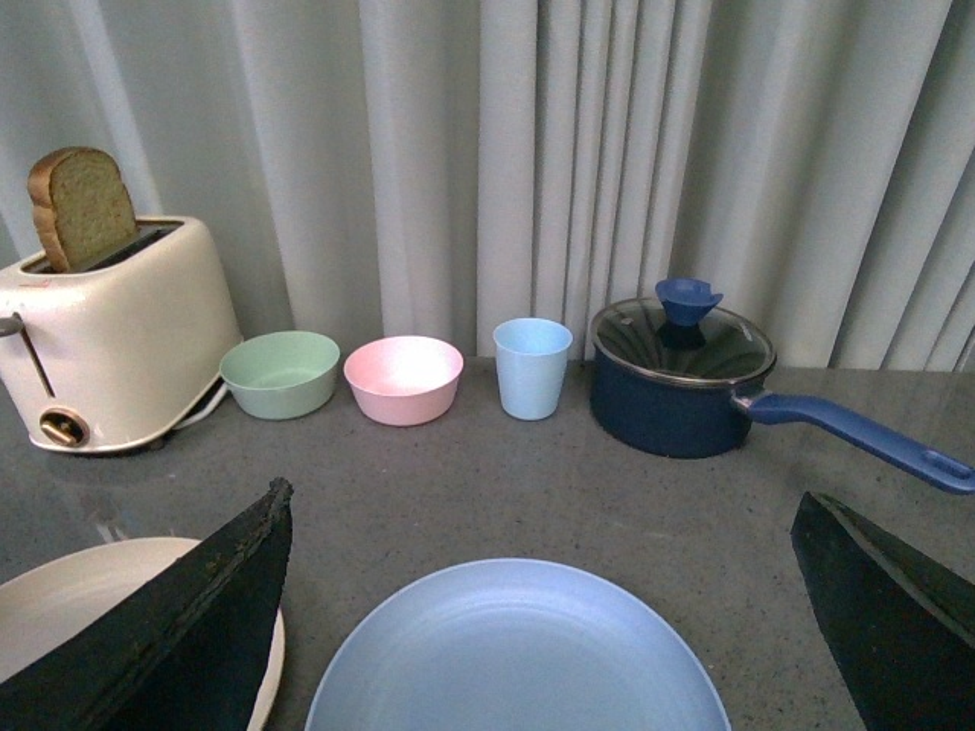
Could you tell me whether the green bowl seen at [279, 373] would fit into a gap 0.2 m wide? (Y/N) -> Y
